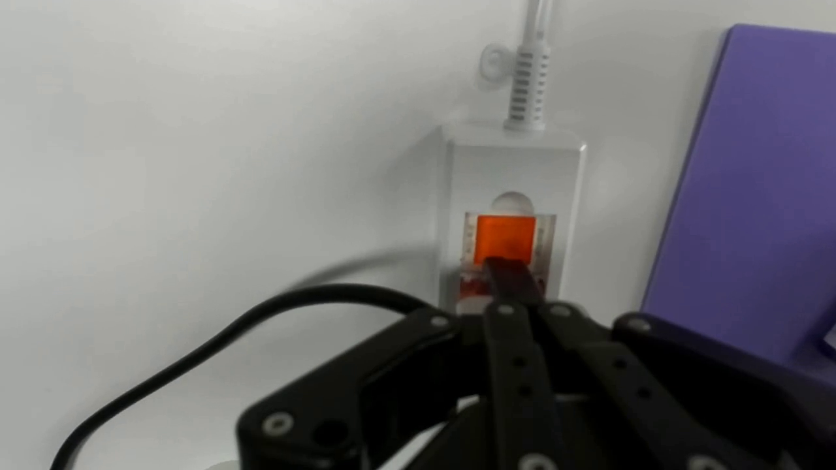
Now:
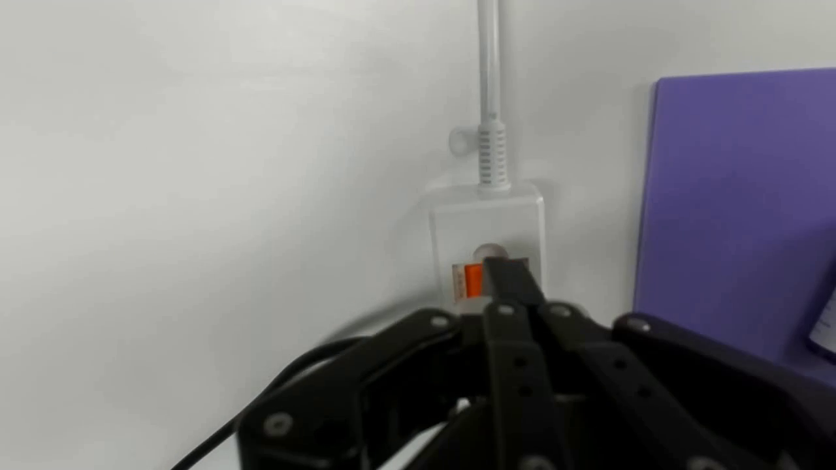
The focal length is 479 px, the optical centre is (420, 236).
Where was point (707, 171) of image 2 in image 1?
[760, 144]
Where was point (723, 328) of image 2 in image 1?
[737, 321]
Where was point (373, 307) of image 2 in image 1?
[359, 252]
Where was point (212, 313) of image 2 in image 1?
[164, 236]
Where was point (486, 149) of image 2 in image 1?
[524, 76]
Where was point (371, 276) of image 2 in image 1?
[361, 216]
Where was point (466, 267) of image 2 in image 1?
[480, 218]
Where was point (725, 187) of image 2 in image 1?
[775, 165]
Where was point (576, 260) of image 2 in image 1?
[597, 227]
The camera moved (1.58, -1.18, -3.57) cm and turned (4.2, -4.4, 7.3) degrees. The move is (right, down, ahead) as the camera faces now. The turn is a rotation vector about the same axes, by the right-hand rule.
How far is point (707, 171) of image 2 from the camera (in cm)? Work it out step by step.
Same point in image 1: (760, 144)
Lens distortion: small
Corrected for the turn = (760, 144) rotated by (-4.2, 4.4, -7.3) degrees = (799, 129)
Disparity in x = 799 - 707 = 92 px
Pixels from centre = 799 - 420 = 379 px
Depth = (focal length * move right - pixels from centre * move ahead) / disparity = (479 * 1.58 - 379 * (-3.57)) / 92 = (756.82 - (-1353.03)) / 92 = 2109.85 / 92 = 22.9 cm
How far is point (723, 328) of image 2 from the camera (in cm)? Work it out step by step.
Same point in image 1: (737, 321)
Lens distortion: small
Corrected for the turn = (737, 321) rotated by (-4.2, 4.4, -7.3) degrees = (809, 317)
Disparity in x = 809 - 723 = 86 px
Pixels from centre = 809 - 420 = 389 px
Depth = (focal length * move right - pixels from centre * move ahead) / disparity = (479 * 1.58 - 389 * (-3.57)) / 86 = (756.82 - (-1388.73)) / 86 = 2145.55 / 86 = 24.9 cm
